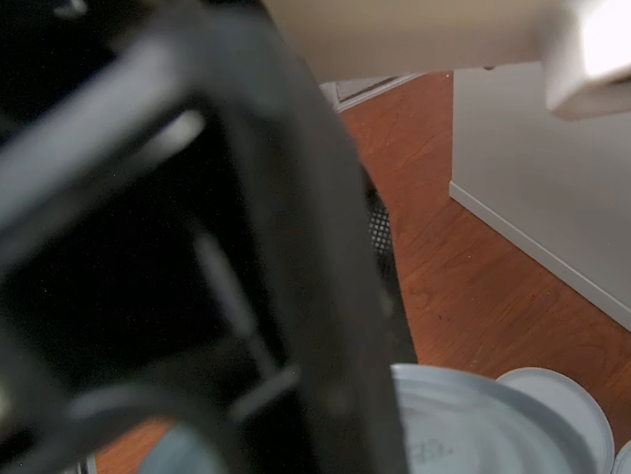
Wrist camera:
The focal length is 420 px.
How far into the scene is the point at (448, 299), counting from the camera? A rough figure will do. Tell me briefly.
Somewhere near 387 mm.
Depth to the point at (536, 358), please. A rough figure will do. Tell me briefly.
326 mm, roughly.
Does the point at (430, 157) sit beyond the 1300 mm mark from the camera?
No
